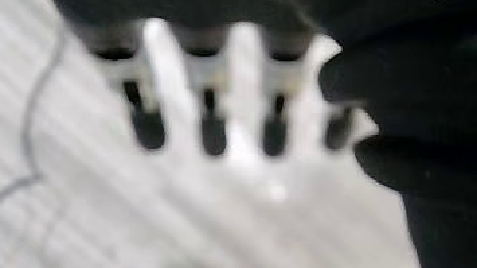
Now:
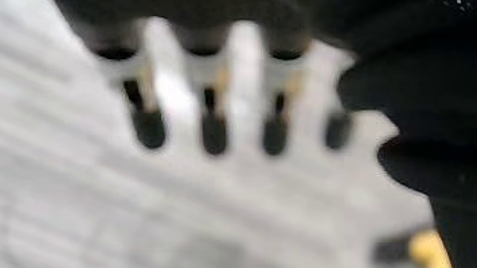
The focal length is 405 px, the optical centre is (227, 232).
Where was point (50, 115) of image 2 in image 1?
[126, 140]
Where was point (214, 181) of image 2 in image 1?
[255, 241]
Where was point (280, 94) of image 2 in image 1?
on the gripper
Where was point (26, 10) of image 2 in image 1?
hidden
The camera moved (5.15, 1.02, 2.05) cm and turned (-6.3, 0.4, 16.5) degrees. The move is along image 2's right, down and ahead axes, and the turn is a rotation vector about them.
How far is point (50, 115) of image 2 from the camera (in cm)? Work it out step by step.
Same point in image 1: (126, 140)
Lens distortion: small
With the camera's turn undone = (126, 140) rotated by (6.3, -0.4, -16.5) degrees = (91, 127)
Disparity in x = 91 − 50 = 41 px
Pixels from centre = 91 − 227 = -136 px
Depth = (focal length × move right − pixels from centre × move ahead) / disparity = (405 × 5.15 − (-136) × 2.05) / 41 = (2085.75 − (-278.8)) / 41 = 2364.55 / 41 = 57.7 cm
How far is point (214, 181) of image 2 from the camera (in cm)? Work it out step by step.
Same point in image 1: (255, 241)
Lens distortion: small
With the camera's turn undone = (255, 241) rotated by (6.3, -0.4, -16.5) degrees = (247, 189)
Disparity in x = 247 − 214 = 33 px
Pixels from centre = 247 − 227 = 20 px
Depth = (focal length × move right − pixels from centre × move ahead) / disparity = (405 × 5.15 − 20 × 2.05) / 33 = (2085.75 − 41) / 33 = 2044.75 / 33 = 62.0 cm
